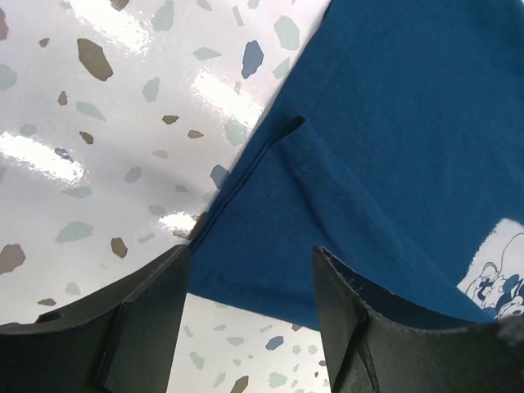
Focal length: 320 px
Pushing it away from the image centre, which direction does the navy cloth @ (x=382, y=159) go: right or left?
right

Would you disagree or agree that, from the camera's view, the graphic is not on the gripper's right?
disagree

